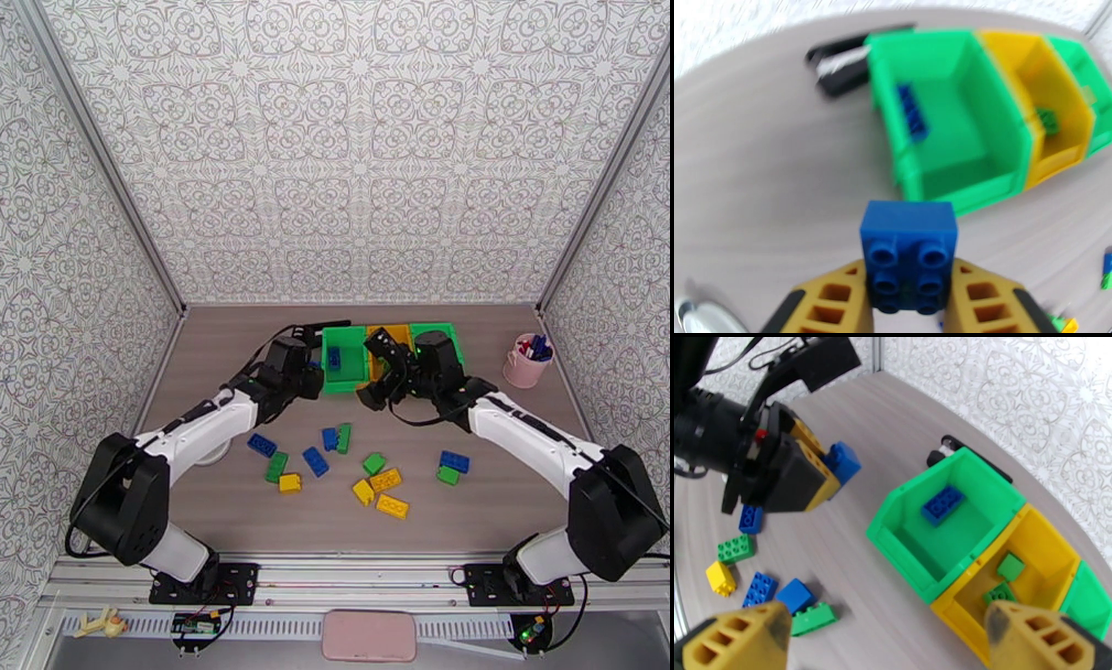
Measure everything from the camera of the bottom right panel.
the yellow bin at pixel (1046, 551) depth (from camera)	10.2 inches
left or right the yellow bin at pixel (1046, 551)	Right
